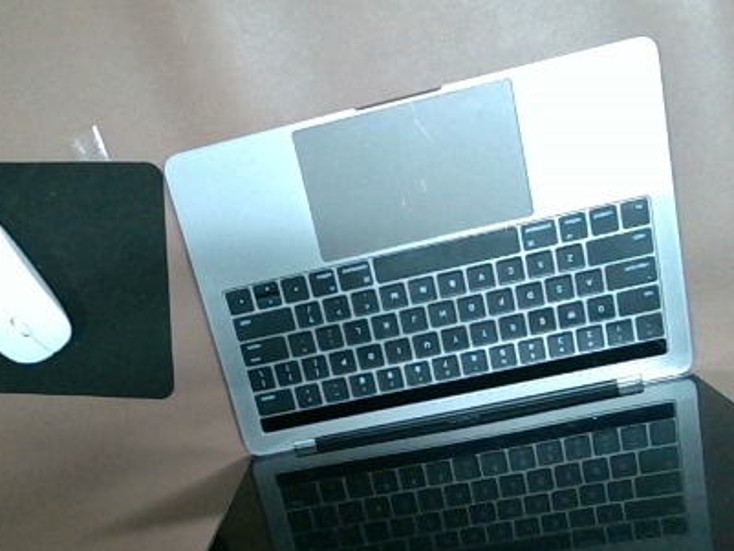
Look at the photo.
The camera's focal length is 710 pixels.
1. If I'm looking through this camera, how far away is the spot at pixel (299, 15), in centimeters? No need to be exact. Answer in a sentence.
The camera is 43 centimetres from the spot at pixel (299, 15).
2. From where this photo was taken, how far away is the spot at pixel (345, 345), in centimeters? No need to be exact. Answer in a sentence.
It's about 47 centimetres away.
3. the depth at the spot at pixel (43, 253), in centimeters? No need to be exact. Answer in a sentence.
It's about 46 centimetres away.
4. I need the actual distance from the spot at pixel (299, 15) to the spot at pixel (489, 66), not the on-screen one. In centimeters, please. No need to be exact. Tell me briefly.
Around 12 centimetres, point to point.
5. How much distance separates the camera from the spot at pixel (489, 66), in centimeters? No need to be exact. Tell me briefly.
44 centimetres or so.
